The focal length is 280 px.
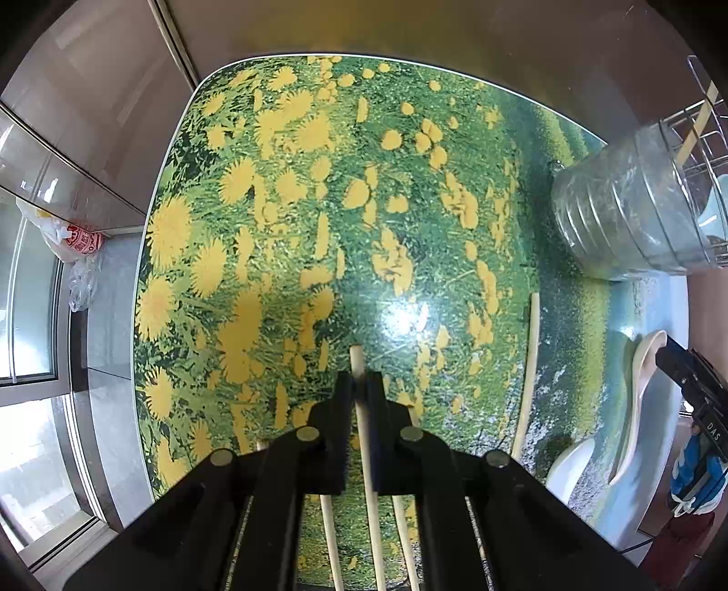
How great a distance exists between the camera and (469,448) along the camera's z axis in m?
0.132

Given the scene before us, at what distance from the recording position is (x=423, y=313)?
0.135 m

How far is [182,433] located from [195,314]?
0.067 meters

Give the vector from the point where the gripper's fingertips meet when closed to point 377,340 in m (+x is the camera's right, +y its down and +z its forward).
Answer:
(0.008, -0.019, 0.002)

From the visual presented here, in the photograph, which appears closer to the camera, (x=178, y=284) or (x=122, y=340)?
(x=178, y=284)

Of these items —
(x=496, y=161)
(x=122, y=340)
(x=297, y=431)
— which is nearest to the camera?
(x=297, y=431)

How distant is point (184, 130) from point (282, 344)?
6.22 inches

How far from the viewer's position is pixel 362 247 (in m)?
0.135

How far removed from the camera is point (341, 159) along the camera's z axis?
13.8 cm

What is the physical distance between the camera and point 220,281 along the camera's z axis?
0.420 feet

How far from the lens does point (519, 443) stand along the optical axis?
135 millimetres

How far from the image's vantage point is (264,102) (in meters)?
0.137

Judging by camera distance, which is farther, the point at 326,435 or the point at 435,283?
the point at 435,283

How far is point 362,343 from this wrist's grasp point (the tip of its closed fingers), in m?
0.017

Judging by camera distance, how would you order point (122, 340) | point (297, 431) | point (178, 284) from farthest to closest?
point (122, 340)
point (178, 284)
point (297, 431)

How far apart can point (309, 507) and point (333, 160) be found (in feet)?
0.625

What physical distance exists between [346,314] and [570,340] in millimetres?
145

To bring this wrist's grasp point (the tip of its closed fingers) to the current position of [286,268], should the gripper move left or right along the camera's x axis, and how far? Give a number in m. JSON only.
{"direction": "left", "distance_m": 0.035}

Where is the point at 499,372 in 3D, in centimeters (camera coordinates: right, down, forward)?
(7.6, 3.6, 13.7)

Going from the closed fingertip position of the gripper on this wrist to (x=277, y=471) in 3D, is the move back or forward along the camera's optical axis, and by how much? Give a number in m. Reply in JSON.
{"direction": "back", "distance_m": 0.069}

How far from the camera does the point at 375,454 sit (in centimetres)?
7.5

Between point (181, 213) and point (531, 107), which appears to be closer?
point (181, 213)

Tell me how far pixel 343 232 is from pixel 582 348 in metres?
0.172

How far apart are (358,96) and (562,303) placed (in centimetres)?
18.6

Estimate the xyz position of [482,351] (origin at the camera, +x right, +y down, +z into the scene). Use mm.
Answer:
(64, 24, 137)

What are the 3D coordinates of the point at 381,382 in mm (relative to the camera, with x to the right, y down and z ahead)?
(8, 31, 111)

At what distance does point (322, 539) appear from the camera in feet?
0.392
